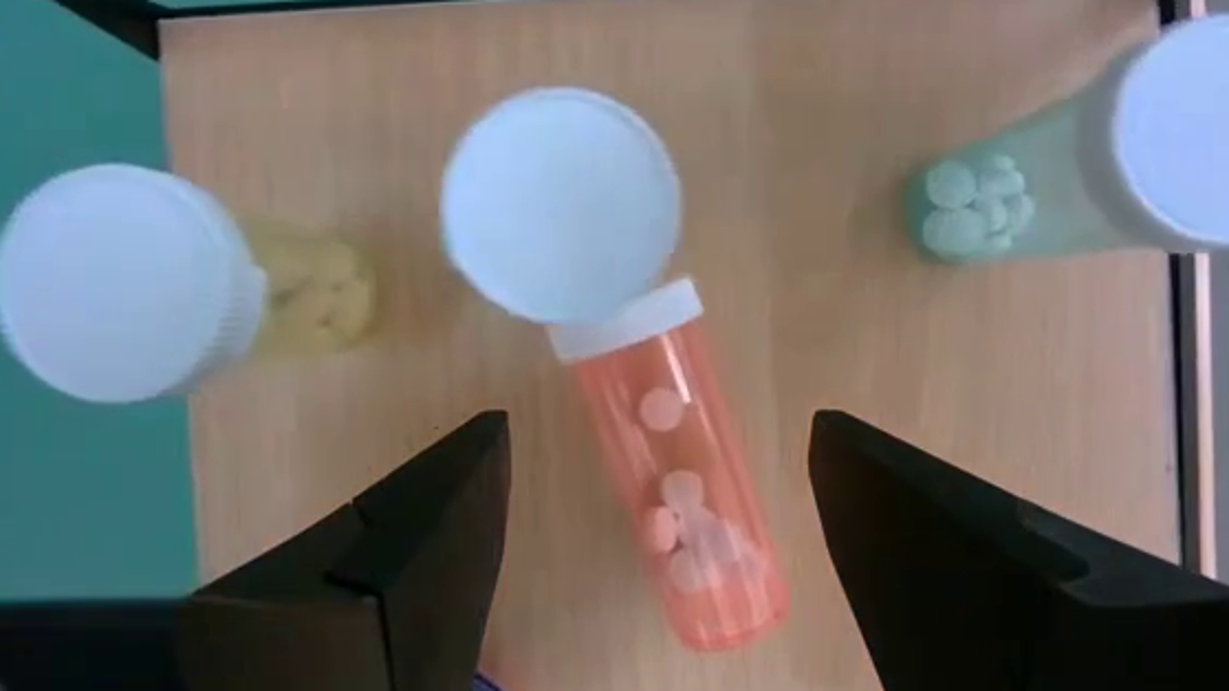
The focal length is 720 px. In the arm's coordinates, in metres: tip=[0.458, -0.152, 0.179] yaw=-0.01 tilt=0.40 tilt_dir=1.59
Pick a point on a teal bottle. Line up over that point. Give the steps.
Teal bottle: at (1210, 135)
Spot straight below the gripper: (668, 439)
Gap right in the image ≈ 0.058 m
Gap up in the image ≈ 0.040 m
Image right, in the arm's axes = (cos(yaw), sin(yaw)) = (cos(-0.01), sin(-0.01)) = (1.000, -0.010)
Image up, in the arm's axes = (-sin(yaw), cos(yaw)) = (0.010, 1.000)
Move = gap right × image right + gap up × image up = 0.058 × (1.000, -0.010) + 0.040 × (0.010, 1.000) = (0.058, 0.039) m
Target = tip + move = (0.458, -0.152) + (0.058, 0.039) = (0.516, -0.113) m
Length of the move = √(0.058² + 0.039²) = 0.070 m
Lined up to begin with (within 0.02 m)? 0.070 ≥ 0.02, so no
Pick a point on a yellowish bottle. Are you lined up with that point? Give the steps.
Yellowish bottle: at (131, 284)
Spot straight below the gripper: (668, 439)
Gap right in the image ≈ -0.062 m
Gap up in the image ≈ 0.021 m
Image right, in the arm's axes = (cos(yaw), sin(yaw)) = (cos(-0.01), sin(-0.01)) = (1.000, -0.010)
Image up, in the arm's axes = (-sin(yaw), cos(yaw)) = (0.010, 1.000)
Move = gap right × image right + gap up × image up = -0.062 × (1.000, -0.010) + 0.021 × (0.010, 1.000) = (-0.062, 0.022) m
Target = tip + move = (0.458, -0.152) + (-0.062, 0.022) = (0.396, -0.130) m
Length of the move = √((-0.062)² + 0.022²) = 0.066 m
Lined up (within 0.02 m)? 0.066 ≥ 0.02, so no
